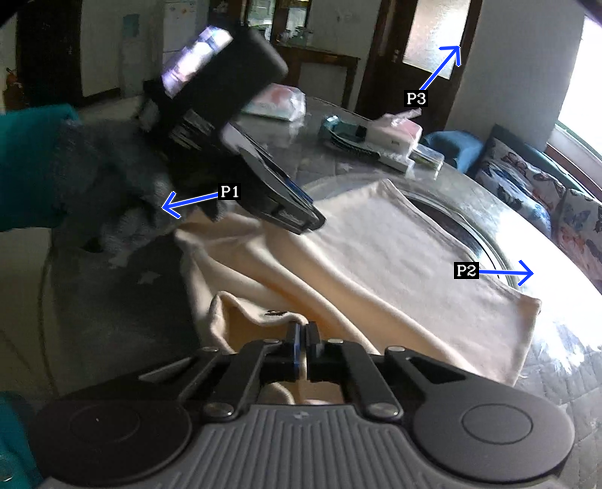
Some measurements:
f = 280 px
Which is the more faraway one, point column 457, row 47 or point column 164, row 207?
Point column 457, row 47, by depth.
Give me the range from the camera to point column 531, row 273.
Roughly 31.7cm from the viewpoint.
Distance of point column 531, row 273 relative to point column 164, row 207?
Approximately 46.7cm.
